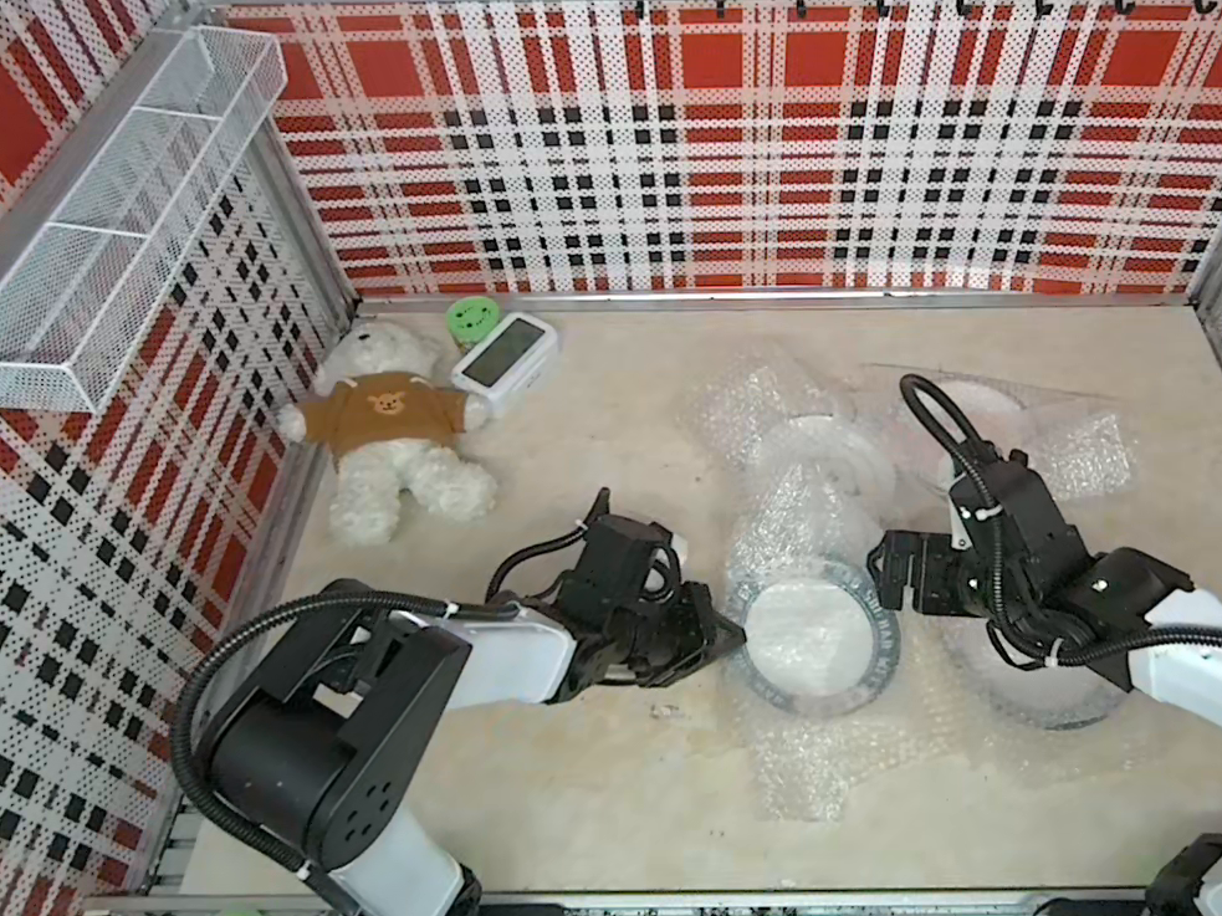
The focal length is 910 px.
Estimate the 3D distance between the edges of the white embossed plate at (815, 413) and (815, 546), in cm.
18.0
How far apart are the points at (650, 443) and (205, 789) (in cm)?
65.0
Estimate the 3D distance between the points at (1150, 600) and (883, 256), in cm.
76.2
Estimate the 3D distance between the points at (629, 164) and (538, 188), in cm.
12.4
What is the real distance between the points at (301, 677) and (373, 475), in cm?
51.8
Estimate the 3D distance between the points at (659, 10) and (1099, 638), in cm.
75.0
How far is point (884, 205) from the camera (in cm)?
119.2
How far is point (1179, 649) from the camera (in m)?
0.538
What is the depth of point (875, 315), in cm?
125.0
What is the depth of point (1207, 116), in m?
1.063
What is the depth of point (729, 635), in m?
0.904
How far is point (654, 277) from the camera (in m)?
1.279
